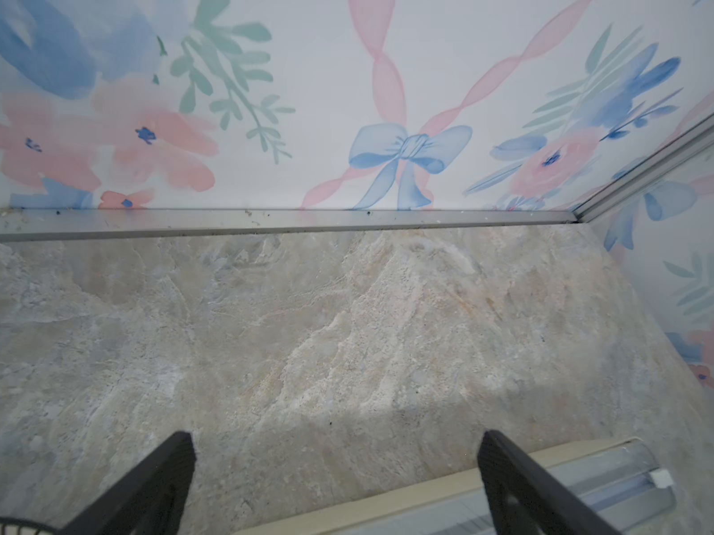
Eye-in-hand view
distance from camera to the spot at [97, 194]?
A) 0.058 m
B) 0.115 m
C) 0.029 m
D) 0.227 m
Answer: D
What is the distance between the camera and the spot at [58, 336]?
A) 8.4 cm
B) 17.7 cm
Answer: B
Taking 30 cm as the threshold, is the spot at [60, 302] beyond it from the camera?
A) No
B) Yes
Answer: A
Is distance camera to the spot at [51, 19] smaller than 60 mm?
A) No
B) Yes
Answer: A
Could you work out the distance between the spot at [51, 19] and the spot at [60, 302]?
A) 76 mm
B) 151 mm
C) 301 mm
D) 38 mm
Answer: B
